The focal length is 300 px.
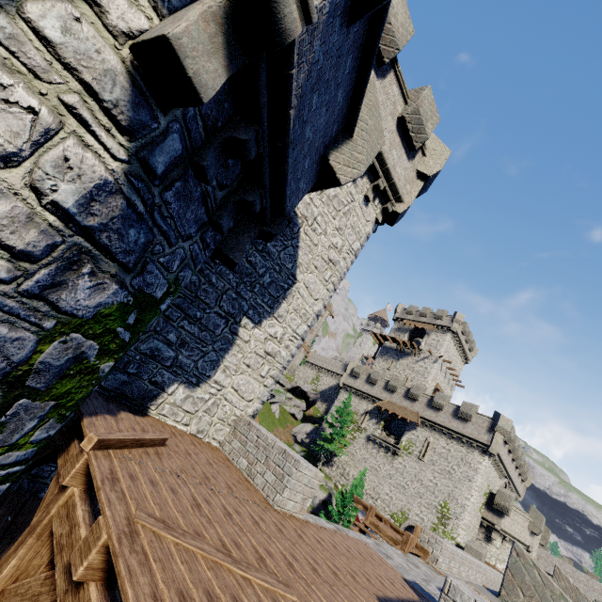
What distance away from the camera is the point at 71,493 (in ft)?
11.4

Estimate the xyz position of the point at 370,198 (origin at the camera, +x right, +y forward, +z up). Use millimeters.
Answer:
(2421, 10539, 3573)

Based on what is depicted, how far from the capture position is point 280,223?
217 inches

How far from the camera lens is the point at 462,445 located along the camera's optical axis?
105 ft

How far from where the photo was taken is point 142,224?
320 cm

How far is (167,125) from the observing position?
2.80 meters

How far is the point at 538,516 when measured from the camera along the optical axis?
98.1 ft

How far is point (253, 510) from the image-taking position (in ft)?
16.9

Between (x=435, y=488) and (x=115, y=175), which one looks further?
(x=435, y=488)

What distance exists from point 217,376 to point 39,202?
238 inches

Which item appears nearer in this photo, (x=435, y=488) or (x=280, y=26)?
(x=280, y=26)

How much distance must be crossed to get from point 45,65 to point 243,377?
715 cm

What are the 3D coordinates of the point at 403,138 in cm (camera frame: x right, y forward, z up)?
(374, 1102, 594)

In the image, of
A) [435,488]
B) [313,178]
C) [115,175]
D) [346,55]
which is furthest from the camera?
[435,488]

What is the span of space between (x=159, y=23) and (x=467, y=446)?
38842mm

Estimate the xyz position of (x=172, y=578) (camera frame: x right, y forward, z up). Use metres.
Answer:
(-1.04, 2.45, -2.26)

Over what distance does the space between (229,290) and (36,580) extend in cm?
559

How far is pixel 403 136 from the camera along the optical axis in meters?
11.0

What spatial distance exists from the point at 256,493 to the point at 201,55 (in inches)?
278

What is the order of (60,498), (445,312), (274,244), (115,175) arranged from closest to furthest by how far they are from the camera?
(115,175), (60,498), (274,244), (445,312)

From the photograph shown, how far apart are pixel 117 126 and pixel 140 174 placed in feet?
1.43

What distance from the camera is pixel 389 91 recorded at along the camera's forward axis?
1020 centimetres

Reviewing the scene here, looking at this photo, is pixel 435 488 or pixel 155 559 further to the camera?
pixel 435 488
